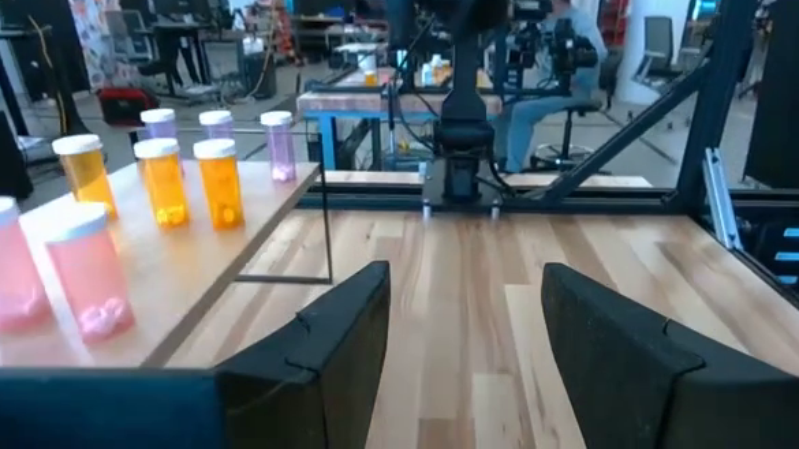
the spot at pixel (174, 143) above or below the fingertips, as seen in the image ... Above
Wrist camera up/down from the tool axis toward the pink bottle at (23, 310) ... Down
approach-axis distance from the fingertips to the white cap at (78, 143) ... 214 millimeters
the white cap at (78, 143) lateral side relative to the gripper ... Left
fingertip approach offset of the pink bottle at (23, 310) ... 93 millimeters
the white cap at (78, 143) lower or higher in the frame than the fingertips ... Higher
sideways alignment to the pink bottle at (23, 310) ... Left by 219 millimeters
